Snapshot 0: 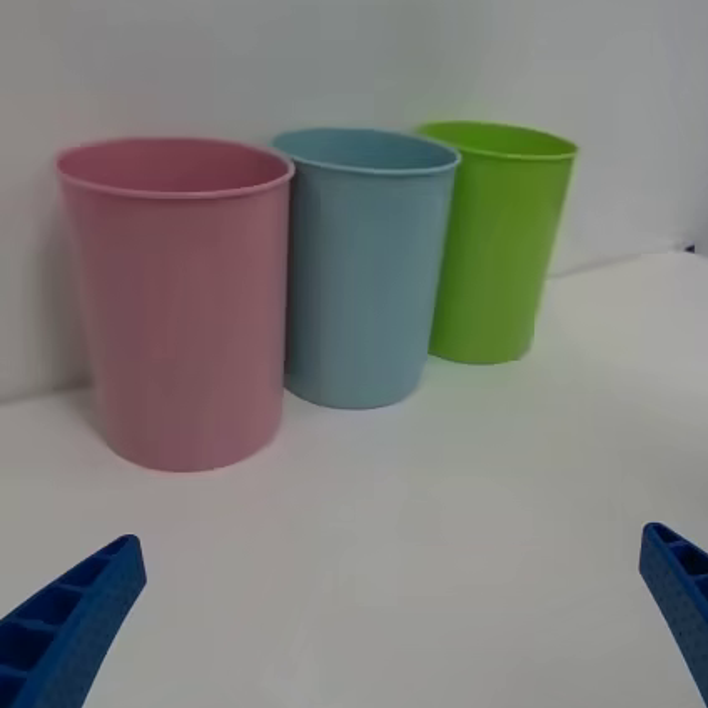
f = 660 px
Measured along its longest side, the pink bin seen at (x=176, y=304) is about 26.7 centimeters.
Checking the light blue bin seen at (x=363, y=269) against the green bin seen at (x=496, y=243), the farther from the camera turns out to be the green bin.
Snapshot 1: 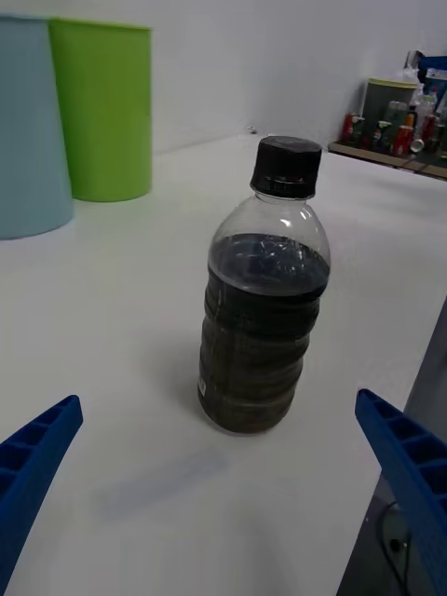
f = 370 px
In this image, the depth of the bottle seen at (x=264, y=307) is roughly 18.6 centimeters.
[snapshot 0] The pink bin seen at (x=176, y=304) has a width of 14.4 centimeters.
